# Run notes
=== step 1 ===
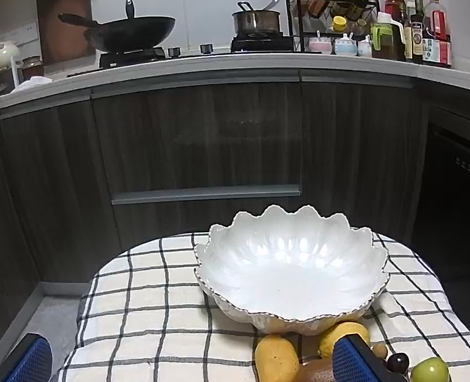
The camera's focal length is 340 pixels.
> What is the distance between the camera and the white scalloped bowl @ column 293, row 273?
About 52.9 centimeters
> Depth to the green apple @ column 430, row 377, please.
About 28.5 centimeters
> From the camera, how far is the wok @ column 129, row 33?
About 100.8 centimeters
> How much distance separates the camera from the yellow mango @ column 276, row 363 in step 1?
About 33.4 centimeters
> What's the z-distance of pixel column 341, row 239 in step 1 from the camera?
About 55.4 centimeters
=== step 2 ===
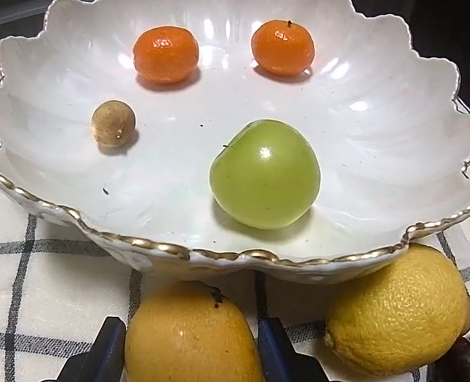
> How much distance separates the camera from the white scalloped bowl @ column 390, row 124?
About 21.3 centimeters
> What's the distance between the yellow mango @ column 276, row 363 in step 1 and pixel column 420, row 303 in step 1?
About 27.0 centimeters
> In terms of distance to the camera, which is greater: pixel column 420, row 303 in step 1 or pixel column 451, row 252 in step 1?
Pixel column 451, row 252 in step 1
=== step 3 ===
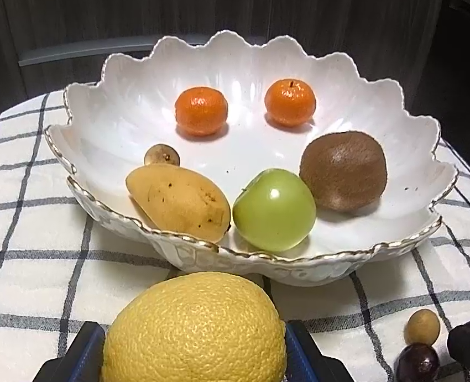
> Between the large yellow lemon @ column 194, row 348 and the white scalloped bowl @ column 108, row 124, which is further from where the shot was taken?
The white scalloped bowl
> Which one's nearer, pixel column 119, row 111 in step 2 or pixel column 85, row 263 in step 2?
Pixel column 85, row 263 in step 2
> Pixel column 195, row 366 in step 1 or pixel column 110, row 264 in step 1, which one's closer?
Pixel column 195, row 366 in step 1
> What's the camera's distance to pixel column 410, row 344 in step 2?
About 9.9 centimeters
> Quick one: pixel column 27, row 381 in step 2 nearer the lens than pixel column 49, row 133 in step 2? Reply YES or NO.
YES
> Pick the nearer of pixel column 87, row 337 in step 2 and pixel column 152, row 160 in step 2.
Pixel column 87, row 337 in step 2
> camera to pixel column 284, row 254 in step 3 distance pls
About 20.2 centimeters
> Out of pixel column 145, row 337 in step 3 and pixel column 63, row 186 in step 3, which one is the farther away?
Pixel column 63, row 186 in step 3
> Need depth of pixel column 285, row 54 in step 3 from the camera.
About 33.7 centimeters
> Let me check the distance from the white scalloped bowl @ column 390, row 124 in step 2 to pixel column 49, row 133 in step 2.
About 21.3 centimeters
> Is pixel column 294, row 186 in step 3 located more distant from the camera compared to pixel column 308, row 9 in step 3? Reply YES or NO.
NO
